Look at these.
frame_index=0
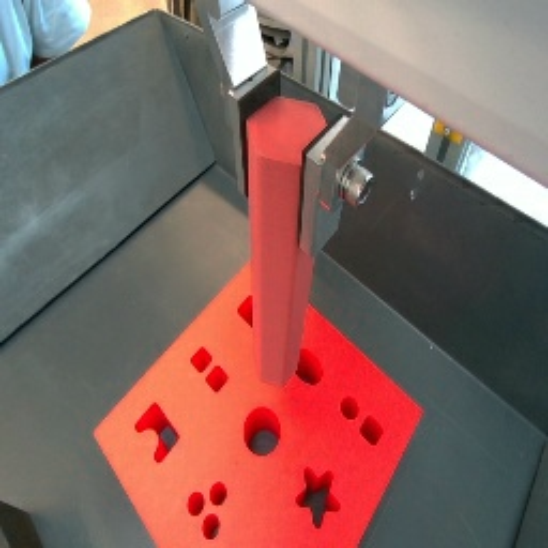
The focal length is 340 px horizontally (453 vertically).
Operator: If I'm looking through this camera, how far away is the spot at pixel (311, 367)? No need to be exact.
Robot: 366 millimetres.
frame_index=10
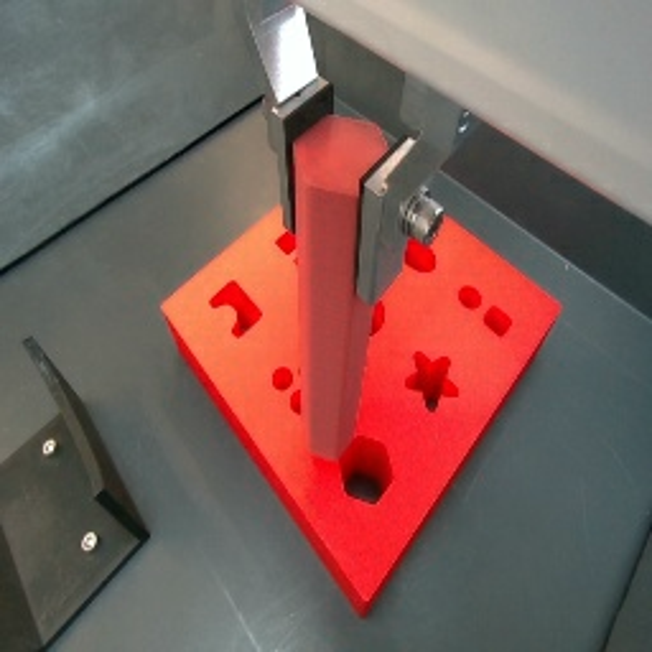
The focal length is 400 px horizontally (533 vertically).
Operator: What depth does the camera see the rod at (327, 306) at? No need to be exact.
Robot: 150 millimetres.
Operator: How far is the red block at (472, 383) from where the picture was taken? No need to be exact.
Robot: 278 millimetres.
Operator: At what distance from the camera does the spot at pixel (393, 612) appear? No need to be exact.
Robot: 260 millimetres.
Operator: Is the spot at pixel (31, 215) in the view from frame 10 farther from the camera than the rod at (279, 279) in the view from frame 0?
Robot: Yep.
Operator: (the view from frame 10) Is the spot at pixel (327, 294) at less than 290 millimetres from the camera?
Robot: Yep.
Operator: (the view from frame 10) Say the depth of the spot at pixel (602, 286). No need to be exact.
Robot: 378 millimetres.
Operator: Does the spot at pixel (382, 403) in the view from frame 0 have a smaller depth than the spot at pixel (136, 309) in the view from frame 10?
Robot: Yep.
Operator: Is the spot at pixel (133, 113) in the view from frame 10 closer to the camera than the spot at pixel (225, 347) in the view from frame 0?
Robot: Nope.
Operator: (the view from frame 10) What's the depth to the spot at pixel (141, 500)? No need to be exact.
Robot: 298 millimetres.
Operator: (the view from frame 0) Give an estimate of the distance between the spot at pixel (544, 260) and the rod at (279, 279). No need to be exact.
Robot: 262 millimetres.
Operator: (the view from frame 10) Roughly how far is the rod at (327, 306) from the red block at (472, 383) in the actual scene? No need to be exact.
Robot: 170 millimetres.
